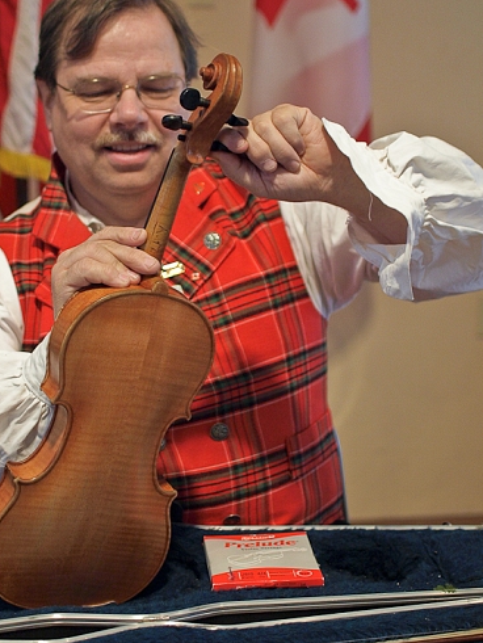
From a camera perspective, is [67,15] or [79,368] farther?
[67,15]

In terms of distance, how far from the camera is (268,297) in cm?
134

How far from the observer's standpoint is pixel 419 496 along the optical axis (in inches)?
108

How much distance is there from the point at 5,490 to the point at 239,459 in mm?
388

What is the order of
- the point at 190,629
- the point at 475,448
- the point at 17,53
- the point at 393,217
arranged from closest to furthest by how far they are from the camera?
1. the point at 190,629
2. the point at 393,217
3. the point at 17,53
4. the point at 475,448

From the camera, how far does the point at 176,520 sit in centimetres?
125

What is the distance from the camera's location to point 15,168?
6.01 ft

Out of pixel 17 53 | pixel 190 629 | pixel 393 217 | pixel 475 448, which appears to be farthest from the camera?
pixel 475 448

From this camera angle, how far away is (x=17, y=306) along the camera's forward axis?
4.14 ft

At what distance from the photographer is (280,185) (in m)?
1.12

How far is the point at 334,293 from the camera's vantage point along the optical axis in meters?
1.42

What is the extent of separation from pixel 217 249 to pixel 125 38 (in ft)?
1.08

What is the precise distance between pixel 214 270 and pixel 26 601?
53cm

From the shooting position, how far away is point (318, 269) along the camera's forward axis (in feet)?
4.56

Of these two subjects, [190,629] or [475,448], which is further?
[475,448]

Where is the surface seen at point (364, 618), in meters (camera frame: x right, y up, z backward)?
(0.13, -0.31, -0.98)

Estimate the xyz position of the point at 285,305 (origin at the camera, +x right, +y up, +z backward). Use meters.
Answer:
(0.06, 0.02, -1.35)

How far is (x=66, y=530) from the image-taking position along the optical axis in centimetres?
99

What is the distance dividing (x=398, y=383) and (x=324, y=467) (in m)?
1.29

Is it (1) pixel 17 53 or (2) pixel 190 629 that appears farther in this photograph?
(1) pixel 17 53

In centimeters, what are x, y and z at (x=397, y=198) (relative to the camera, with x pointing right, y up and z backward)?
(18, 14, -108)

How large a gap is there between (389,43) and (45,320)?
157cm

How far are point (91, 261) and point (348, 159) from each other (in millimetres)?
332
